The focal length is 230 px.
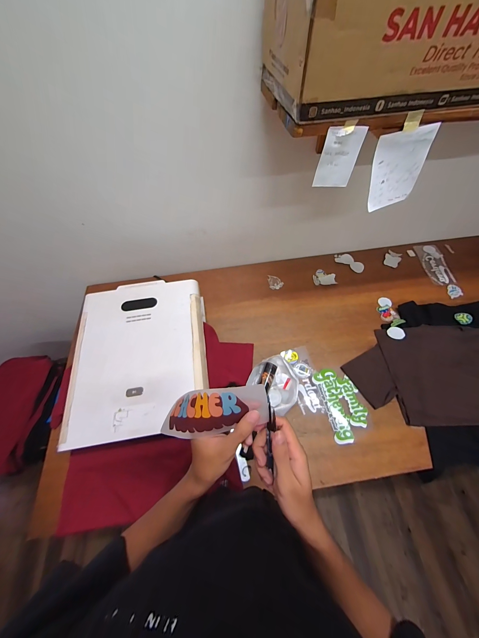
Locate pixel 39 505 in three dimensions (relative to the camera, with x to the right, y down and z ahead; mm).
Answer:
(-588, 549, 690)

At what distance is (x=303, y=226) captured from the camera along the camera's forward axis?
3.573 feet

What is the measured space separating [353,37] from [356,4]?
0.098 ft

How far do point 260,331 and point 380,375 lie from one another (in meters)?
0.464

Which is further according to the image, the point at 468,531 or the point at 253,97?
the point at 468,531

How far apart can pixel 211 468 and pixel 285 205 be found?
40.05 inches

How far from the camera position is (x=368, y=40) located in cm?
34.1

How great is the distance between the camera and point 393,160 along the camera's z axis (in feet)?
1.605

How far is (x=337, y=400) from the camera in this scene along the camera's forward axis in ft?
2.639

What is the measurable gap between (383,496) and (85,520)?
1.441 metres

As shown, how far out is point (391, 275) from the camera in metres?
1.081

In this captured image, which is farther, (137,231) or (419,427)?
(137,231)

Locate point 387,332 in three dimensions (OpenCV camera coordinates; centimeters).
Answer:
(58.5, 5.3, 92.6)

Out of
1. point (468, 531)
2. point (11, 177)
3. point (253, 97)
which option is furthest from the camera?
point (468, 531)

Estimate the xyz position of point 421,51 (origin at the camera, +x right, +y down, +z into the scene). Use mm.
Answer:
(279, -412, 360)

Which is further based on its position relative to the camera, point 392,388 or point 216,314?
point 216,314

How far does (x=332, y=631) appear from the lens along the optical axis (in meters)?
0.303

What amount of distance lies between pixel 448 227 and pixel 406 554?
5.497 ft

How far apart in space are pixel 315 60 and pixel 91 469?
3.480 feet

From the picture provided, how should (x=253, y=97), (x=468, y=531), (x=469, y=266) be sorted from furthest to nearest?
1. (x=468, y=531)
2. (x=469, y=266)
3. (x=253, y=97)

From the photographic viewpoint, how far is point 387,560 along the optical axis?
3.892ft

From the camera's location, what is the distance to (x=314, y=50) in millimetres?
344

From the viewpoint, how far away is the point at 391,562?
3.876 ft
